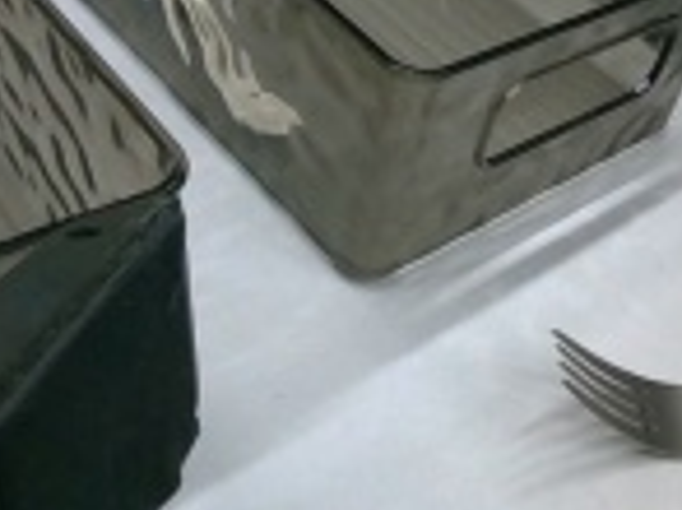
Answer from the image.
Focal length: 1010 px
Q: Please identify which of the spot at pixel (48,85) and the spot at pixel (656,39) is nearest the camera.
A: spot at pixel (48,85)
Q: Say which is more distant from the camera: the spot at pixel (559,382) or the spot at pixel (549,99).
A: spot at pixel (549,99)
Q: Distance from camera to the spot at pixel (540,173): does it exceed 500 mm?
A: no
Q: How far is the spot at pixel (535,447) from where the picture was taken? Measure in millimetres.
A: 255
